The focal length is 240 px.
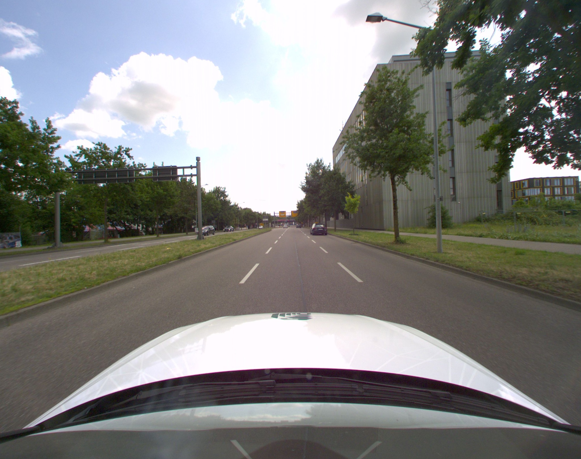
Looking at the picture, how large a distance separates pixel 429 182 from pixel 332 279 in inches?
1338

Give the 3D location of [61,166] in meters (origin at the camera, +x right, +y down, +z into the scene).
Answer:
(-17.83, -4.87, 18.51)

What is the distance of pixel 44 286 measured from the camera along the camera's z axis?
4.92 meters

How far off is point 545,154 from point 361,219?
37946 mm

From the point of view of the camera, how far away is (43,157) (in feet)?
53.9

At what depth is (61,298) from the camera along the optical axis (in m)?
4.53

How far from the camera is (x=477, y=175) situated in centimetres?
3385

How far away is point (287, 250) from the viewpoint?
43.6ft

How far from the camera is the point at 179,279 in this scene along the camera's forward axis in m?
6.54

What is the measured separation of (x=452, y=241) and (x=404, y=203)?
21.3 m

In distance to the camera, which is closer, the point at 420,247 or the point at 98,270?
the point at 98,270

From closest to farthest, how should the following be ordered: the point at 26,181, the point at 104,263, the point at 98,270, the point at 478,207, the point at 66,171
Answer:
the point at 98,270
the point at 104,263
the point at 26,181
the point at 66,171
the point at 478,207

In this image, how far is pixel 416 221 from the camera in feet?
112

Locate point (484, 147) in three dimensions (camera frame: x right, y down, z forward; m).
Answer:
(7.08, -2.97, 8.80)

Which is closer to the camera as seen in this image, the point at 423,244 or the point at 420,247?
the point at 420,247

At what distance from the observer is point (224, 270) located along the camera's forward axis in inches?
307

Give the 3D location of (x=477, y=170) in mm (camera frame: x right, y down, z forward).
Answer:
(26042, -8175, 33761)

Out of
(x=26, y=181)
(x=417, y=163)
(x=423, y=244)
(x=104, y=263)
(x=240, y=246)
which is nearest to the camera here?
(x=104, y=263)

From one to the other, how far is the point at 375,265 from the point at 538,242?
398 inches

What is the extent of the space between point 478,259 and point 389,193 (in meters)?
27.4

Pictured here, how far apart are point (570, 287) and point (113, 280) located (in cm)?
970

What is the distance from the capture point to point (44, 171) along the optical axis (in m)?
16.6

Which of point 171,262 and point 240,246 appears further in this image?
point 240,246
